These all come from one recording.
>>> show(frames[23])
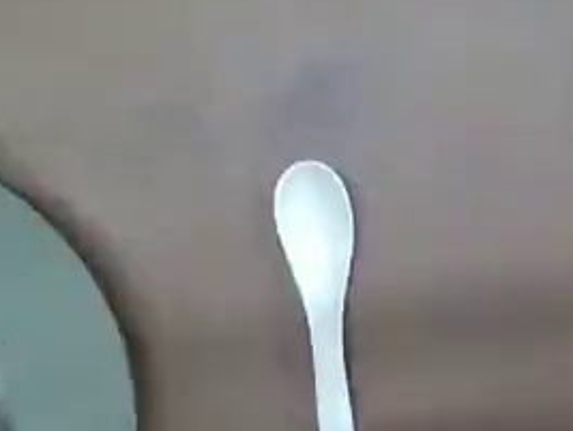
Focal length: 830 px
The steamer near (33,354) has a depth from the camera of 32.2 cm.
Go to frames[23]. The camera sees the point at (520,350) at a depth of 39.0 cm.
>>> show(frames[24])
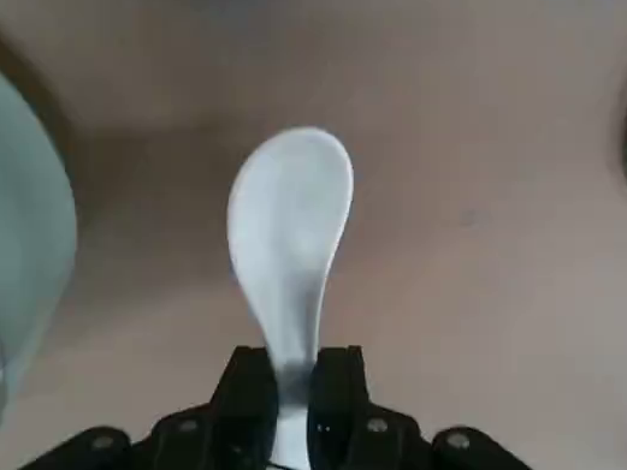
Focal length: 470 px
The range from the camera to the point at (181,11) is 24.2 cm.
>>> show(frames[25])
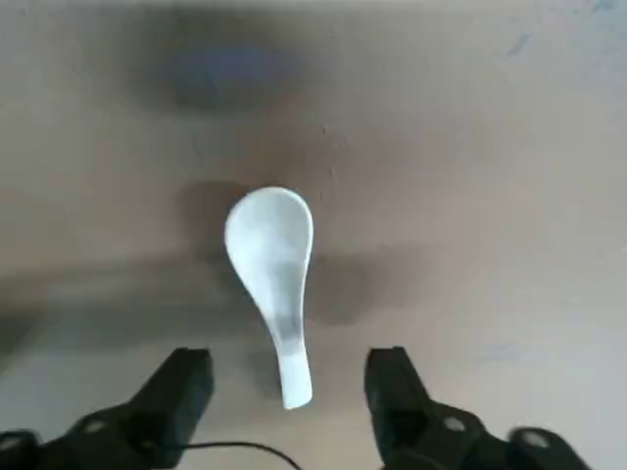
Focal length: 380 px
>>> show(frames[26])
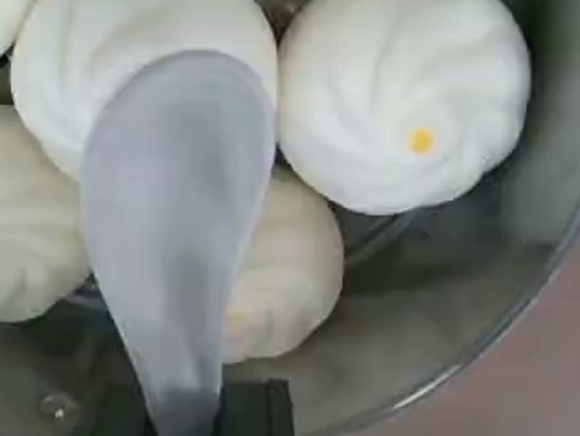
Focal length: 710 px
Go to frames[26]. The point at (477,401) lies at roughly 55.9 cm from the camera.
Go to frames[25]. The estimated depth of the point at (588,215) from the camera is 19.4 cm.
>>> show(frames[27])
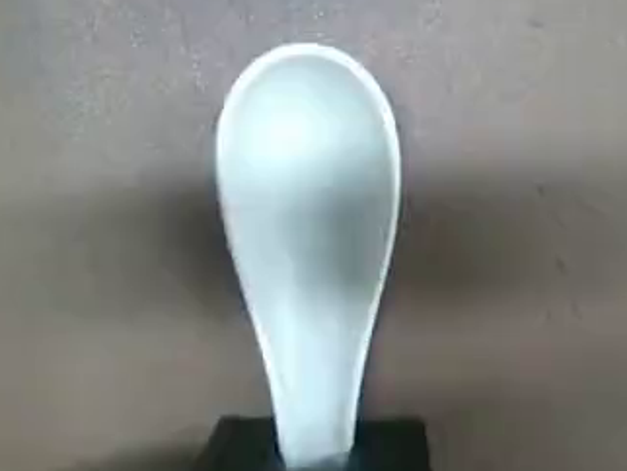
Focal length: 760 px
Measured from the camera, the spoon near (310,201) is 15.3 cm away.
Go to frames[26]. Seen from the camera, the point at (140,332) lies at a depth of 13.8 cm.
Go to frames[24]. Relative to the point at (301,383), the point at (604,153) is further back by 21.7 cm.
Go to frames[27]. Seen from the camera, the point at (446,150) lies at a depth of 15.7 cm.
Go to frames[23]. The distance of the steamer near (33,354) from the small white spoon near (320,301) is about 13.5 cm.
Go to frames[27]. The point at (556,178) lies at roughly 15.6 cm from the camera.
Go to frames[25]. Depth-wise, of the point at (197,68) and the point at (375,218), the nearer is the point at (197,68).
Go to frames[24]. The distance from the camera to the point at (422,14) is 26.6 cm.
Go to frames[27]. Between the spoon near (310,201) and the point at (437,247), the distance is 2.9 cm.
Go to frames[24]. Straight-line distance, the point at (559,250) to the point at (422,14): 25.5 cm.
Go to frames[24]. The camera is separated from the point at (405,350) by 44.5 cm.
